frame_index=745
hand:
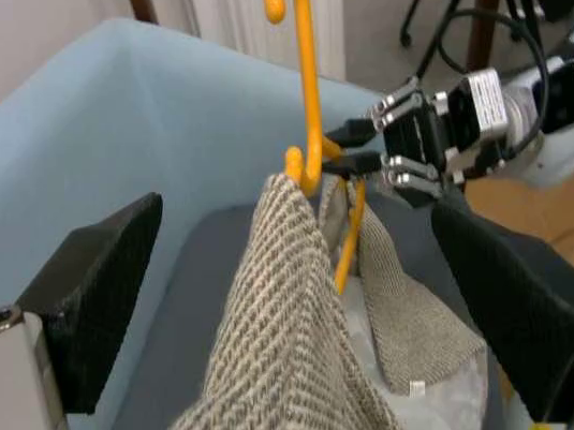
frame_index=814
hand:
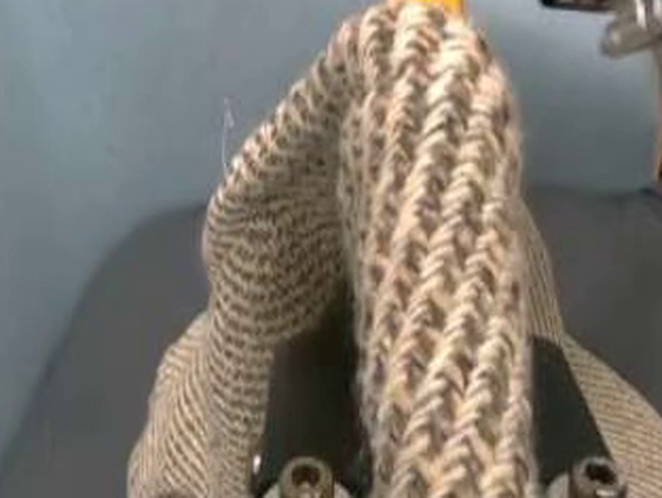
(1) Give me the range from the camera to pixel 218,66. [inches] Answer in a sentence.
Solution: The distance from the camera to pixel 218,66 is 27.0 inches.
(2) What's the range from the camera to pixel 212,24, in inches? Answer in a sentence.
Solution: Looking through the camera, pixel 212,24 is about 26.2 inches away.
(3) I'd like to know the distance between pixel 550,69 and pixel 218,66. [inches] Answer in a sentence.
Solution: In the real scene, pixel 550,69 and pixel 218,66 are separated by 12.3 inches, point to point.
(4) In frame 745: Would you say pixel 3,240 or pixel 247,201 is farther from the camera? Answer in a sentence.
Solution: Between pixel 247,201 and pixel 3,240, the one that lies farther from the camera is pixel 247,201.
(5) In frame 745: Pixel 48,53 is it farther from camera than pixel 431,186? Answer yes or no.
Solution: yes
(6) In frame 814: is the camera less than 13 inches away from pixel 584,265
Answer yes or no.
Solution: no
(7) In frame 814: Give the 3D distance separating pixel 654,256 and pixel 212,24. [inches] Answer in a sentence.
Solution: The distance separating pixel 654,256 and pixel 212,24 is roughly 17.3 inches.
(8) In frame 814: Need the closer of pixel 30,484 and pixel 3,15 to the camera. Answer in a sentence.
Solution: Comparing pixel 30,484 with pixel 3,15, the nearer to the camera is pixel 30,484.
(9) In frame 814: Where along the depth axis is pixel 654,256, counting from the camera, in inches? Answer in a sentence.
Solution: The scene depth at pixel 654,256 is 24.6 inches.
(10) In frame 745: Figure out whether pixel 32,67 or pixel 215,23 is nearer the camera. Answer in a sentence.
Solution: Of pixel 215,23 and pixel 32,67, the camera is closer to pixel 32,67.
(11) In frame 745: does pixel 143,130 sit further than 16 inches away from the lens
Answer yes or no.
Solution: yes
